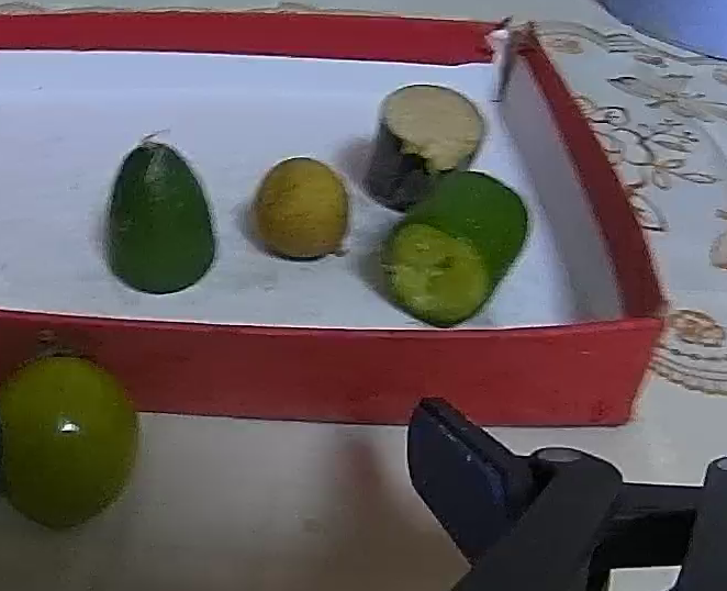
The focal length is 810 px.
Distance, the point at x=455, y=326 to the red tray near x=323, y=364? -> 60 millimeters
Check whether the distance from the camera to the red tray near x=323, y=364 is below 300 millimeters. (Y/N) -> Y
i need the depth for the point at x=359, y=547 -> 169 millimeters
At what distance from the camera does the point at x=283, y=174 appear? -> 235 millimeters
What's the distance from my viewpoint to the point at x=362, y=76? -> 328 millimeters
Estimate the distance from the camera to the point at x=423, y=97. -> 264 millimeters
Does the gap between the lens and the point at x=455, y=326 exceed 500 millimeters? (Y/N) -> N
